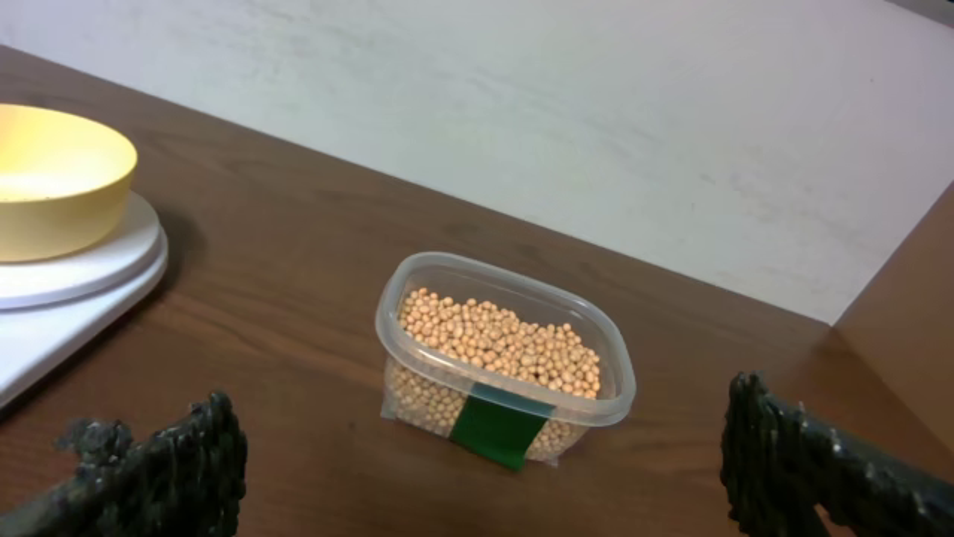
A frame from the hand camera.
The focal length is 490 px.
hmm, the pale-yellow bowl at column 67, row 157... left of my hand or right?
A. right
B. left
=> B. left
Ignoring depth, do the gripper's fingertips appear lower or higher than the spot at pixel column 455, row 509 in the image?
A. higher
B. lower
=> A. higher
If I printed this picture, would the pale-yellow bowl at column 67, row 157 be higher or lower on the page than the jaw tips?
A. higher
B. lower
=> A. higher
